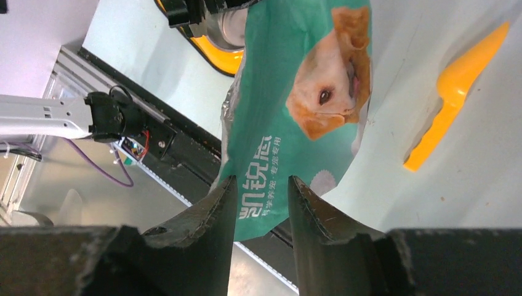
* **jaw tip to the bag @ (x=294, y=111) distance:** 7.2 centimeters.
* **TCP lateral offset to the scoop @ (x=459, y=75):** 27.2 centimeters to the right.
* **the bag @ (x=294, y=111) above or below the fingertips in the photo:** Above.
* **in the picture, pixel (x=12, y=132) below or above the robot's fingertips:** Above.
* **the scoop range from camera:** 36.2 centimeters.
